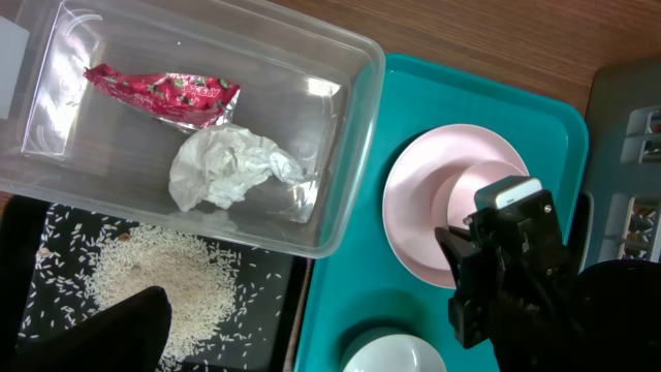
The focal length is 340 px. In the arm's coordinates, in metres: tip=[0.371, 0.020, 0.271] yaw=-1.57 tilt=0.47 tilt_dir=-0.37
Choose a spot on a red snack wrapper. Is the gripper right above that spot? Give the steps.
Red snack wrapper: at (189, 99)
Spot straight below the gripper: (285, 213)
Offset right in the image ≈ -0.095 m
Offset up in the image ≈ 0.113 m
Image right, in the arm's axes = (cos(yaw), sin(yaw)) = (cos(-1.57), sin(-1.57)) = (0.001, -1.000)
Image up, in the arm's axes = (-sin(yaw), cos(yaw)) = (1.000, 0.001)
Move = offset right × image right + offset up × image up = -0.095 × (0.001, -1.000) + 0.113 × (1.000, 0.001) = (0.113, 0.095) m
Goal = tip + move = (0.371, 0.020) + (0.113, 0.095) = (0.484, 0.115) m
Length of the move = √(0.113² + 0.095²) = 0.148 m
Lined up (within 0.02 m)? 0.148 ≥ 0.02, so no
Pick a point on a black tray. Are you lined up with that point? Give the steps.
Black tray: at (266, 320)
Spot straight below the gripper: (285, 213)
Offset right in the image ≈ -0.019 m
Offset up in the image ≈ -0.118 m
Image right, in the arm's axes = (cos(yaw), sin(yaw)) = (cos(-1.57), sin(-1.57)) = (0.001, -1.000)
Image up, in the arm's axes = (-sin(yaw), cos(yaw)) = (1.000, 0.001)
Move = offset right × image right + offset up × image up = -0.019 × (0.001, -1.000) + (-0.118) × (1.000, 0.001) = (-0.118, 0.019) m
Goal = tip + move = (0.371, 0.020) + (-0.118, 0.019) = (0.253, 0.039) m
Length of the move = √((-0.118)² + 0.019²) = 0.120 m
Lined up (within 0.02 m)? 0.120 ≥ 0.02, so no
